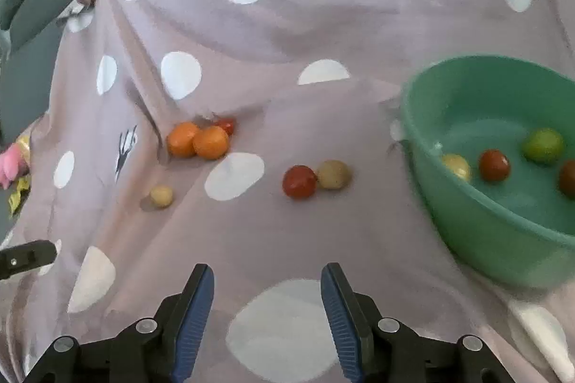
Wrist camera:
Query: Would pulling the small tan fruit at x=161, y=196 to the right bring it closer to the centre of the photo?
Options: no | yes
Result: yes
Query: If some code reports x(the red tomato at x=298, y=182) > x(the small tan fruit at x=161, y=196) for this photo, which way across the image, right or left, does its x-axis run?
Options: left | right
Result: right
